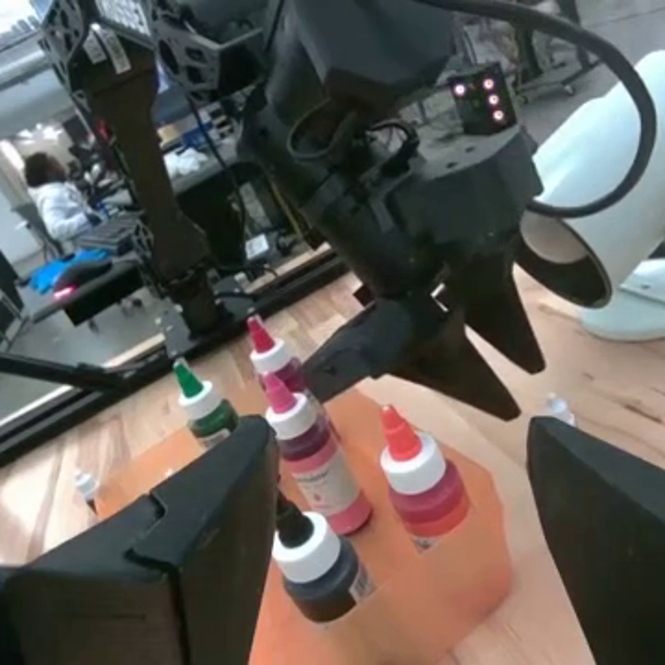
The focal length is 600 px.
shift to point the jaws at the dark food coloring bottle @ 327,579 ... left by 0.019 m, down by 0.125 m
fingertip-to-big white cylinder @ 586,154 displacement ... right by 0.136 m, up by 0.033 m, forward by 0.288 m
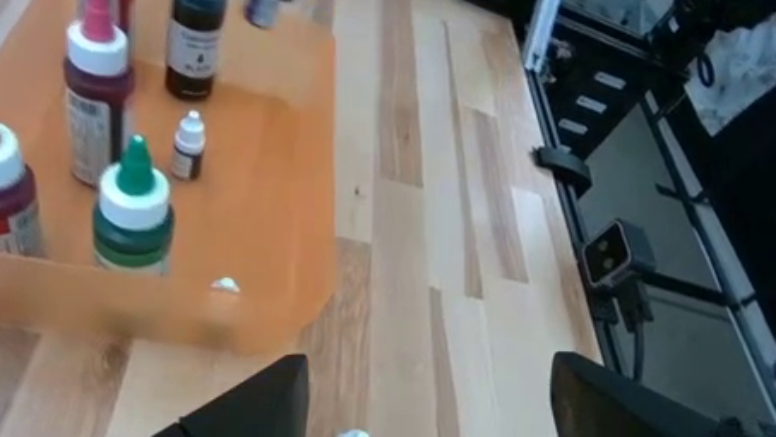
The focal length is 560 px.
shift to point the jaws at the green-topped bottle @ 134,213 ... left by 0.115 m, up by 0.005 m
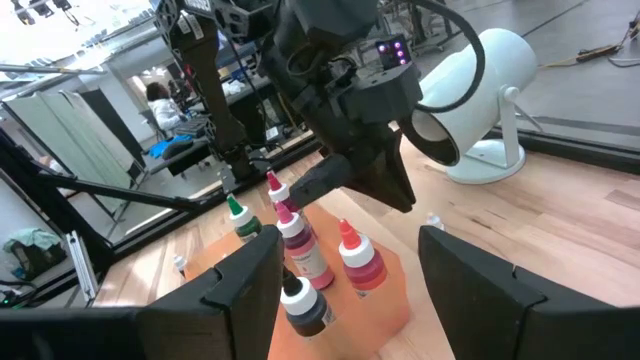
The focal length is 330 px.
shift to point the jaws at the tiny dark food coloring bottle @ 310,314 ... left by 0.019 m, down by 0.126 m
